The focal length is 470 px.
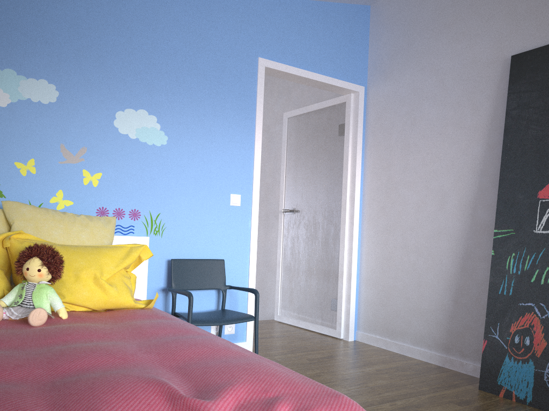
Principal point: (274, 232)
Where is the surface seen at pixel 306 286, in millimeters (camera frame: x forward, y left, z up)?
(4363, -293, -502)

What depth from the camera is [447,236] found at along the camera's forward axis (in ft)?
10.7

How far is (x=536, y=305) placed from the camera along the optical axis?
8.42 ft

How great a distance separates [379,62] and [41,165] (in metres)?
2.69

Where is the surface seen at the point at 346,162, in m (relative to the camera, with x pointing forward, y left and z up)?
(4.00, -0.61, 0.58)

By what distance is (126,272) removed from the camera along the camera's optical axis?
233cm

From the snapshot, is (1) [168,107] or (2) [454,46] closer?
(1) [168,107]

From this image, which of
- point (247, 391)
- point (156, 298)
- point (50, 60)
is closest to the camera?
point (247, 391)

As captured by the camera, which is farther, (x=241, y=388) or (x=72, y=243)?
(x=72, y=243)

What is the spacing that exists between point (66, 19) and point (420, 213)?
2621 millimetres

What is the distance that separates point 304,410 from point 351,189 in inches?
118

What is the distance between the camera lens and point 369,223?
3.91 metres

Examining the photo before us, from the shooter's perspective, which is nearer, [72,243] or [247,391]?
[247,391]

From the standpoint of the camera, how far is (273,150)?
205 inches

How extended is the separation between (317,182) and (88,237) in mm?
2315

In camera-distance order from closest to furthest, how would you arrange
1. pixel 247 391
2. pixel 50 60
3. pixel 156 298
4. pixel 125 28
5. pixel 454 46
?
pixel 247 391
pixel 156 298
pixel 50 60
pixel 125 28
pixel 454 46

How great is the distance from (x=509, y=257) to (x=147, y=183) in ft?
7.26

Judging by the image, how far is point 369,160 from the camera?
394 centimetres

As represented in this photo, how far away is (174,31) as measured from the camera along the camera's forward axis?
3076 millimetres

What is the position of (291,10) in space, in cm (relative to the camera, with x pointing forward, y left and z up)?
(357, -13, 166)

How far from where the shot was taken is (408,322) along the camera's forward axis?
3.53 meters

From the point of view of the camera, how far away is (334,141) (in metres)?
4.14

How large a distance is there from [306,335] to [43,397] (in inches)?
123
